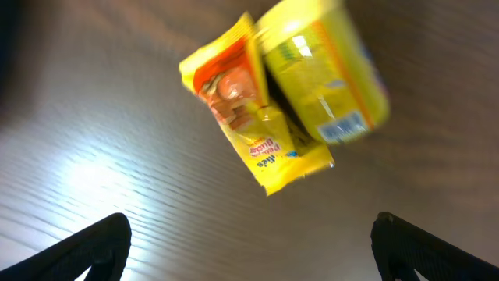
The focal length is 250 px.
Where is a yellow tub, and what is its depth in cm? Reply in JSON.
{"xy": [323, 70], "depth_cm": 14.5}
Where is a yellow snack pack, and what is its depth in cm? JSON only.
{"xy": [281, 155], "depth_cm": 16.5}
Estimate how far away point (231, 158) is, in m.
0.20
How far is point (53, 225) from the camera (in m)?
0.19
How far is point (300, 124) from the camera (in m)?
0.17
